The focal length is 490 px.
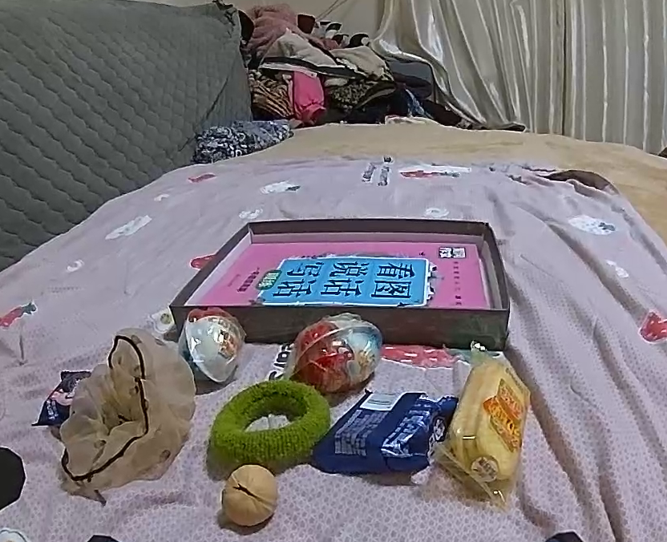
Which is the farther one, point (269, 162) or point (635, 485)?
point (269, 162)

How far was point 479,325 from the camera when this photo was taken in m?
0.39

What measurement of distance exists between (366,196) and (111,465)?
598mm

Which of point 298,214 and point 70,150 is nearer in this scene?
point 298,214

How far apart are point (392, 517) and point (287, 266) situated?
15.10 inches

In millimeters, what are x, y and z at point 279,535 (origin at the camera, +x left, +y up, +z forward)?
(28, -130, 219)

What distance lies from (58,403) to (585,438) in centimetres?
36.3

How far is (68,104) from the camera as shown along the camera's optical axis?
96.0 cm

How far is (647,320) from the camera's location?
39.7cm

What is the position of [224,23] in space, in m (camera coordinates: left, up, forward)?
(0.424, 1.022, 1.778)

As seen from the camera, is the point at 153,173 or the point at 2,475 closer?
the point at 2,475

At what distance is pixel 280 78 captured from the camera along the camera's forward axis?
6.437 feet

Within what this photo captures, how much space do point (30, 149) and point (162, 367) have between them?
0.81 meters

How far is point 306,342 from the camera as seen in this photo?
1.080 feet

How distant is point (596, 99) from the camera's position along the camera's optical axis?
2.42 meters

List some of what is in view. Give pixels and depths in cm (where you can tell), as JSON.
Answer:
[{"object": "yellow biscuit pack", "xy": [491, 430], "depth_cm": 24.2}, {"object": "green fuzzy ring", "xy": [270, 426]}, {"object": "beige mesh scrunchie", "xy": [126, 418]}, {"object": "blue snack packet", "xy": [386, 443], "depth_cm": 24.8}, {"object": "blue label", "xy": [342, 281], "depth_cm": 51.8}, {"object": "shallow dark box", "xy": [447, 326], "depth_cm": 39.8}]

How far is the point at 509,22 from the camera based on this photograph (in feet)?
7.78

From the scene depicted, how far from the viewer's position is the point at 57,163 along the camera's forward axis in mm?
919
